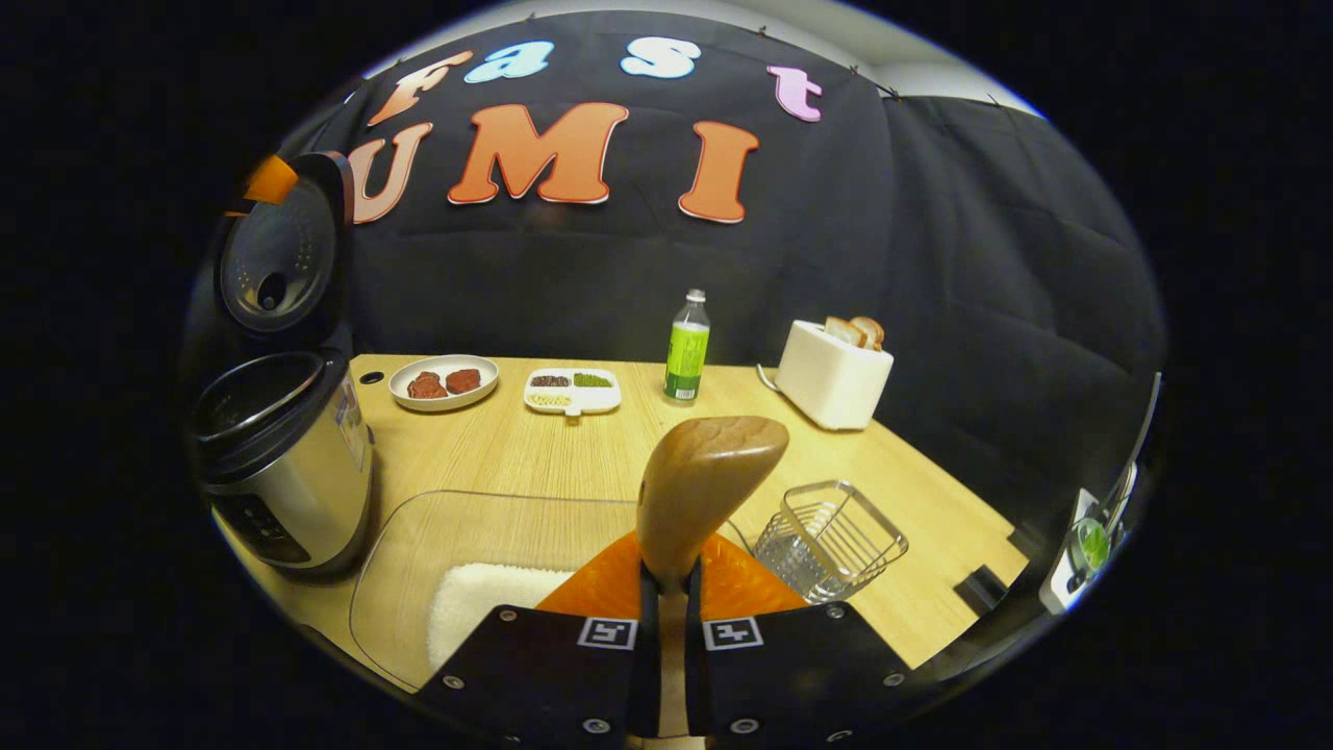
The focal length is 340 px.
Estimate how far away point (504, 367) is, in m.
0.642
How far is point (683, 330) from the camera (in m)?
0.520
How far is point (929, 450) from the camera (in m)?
0.712
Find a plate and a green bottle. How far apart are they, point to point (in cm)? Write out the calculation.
Plate: pixel (571, 399), depth ≈ 51.6 cm
Green bottle: pixel (687, 347), depth ≈ 52.5 cm
Difference in the image plane ≈ 20.7 cm
Depth difference = 52.5 - 51.6 = 0.9 cm
Straight-line distance = √(difference in the image plane² + depth difference²) = √(20.7² + 0.9²) = 20.7 cm
